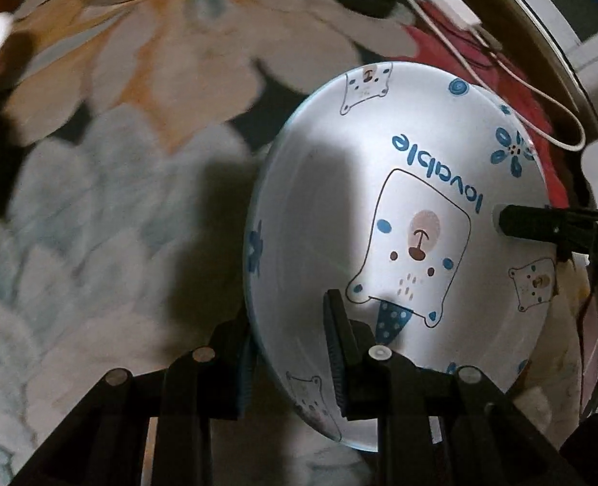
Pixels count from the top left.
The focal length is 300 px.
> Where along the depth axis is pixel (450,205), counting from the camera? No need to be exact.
145 millimetres.
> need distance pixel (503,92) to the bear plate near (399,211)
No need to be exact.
413 millimetres.
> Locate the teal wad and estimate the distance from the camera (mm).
Not in frame.
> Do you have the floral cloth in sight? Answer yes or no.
Yes.
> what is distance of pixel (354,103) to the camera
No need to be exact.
116 millimetres.
